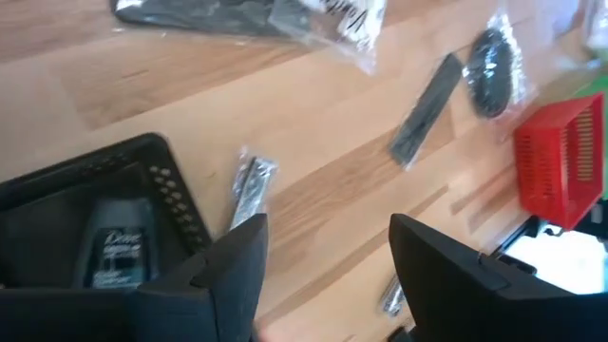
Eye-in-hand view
The black tray @ (46, 231) sideways from the fingers: how far?
1: 0.154 m to the left
2: 0.154 m to the right
1
Left/right offset of the small silvery tube @ (252, 185) with respect to the end effector?
1: 0.049 m to the right
2: 0.049 m to the left
2
you need to point at the black tray @ (46, 231) - up or down in your camera picture?
1: down
2: up
1
How much further along its pointing direction must the tool tip go to reach the level of the small silvery tube @ (252, 185)?
1: 0.060 m
2: 0.018 m
3: 0.109 m
4: 0.033 m
3
